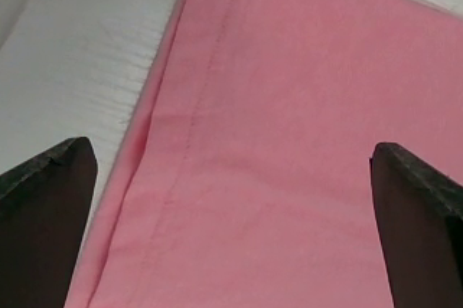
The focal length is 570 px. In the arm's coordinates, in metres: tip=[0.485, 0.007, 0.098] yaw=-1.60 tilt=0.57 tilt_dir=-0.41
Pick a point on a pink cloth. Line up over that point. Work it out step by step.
Pink cloth: at (230, 292)
Spot straight below the gripper: (191, 65)
Offset right in the image: about 0.013 m
Offset up in the image: about -0.116 m
Image right, in the arm's axes = (cos(yaw), sin(yaw)) = (cos(-1.60), sin(-1.60)) = (-0.029, -1.000)
Image up, in the arm's axes = (-sin(yaw), cos(yaw)) = (1.000, -0.029)
Move = offset right * image right + offset up * image up = 0.013 * (-0.029, -1.000) + (-0.116) * (1.000, -0.029) = (-0.116, -0.010) m
Target = tip + move = (0.485, 0.007) + (-0.116, -0.010) = (0.369, -0.003) m
Distance to move = sqrt((-0.116)^2 + (-0.010)^2) = 0.116 m
Lined up before moving (within 0.02 m)? 0.116 >= 0.02, so no
